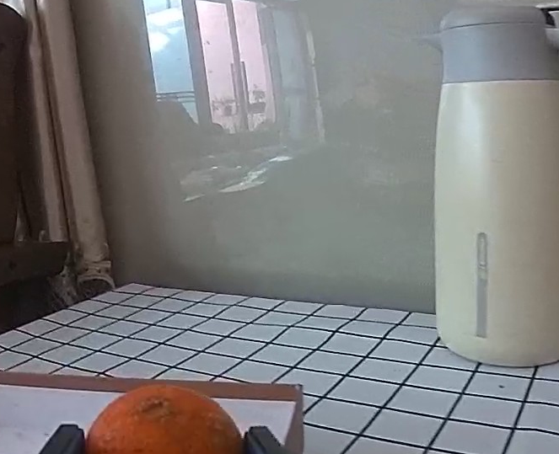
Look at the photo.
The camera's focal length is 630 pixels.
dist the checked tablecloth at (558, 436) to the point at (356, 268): 34.2 centimeters
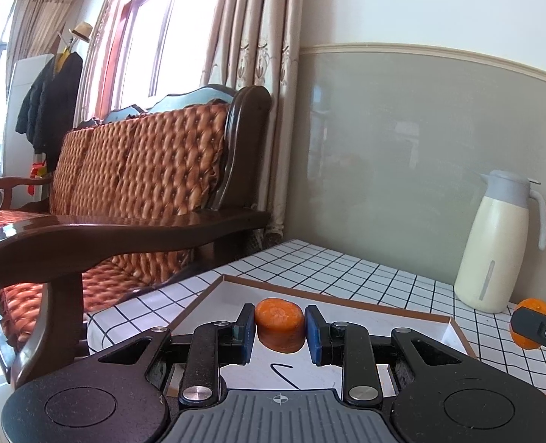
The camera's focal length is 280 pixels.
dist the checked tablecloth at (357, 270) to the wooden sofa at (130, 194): 72.4 centimeters
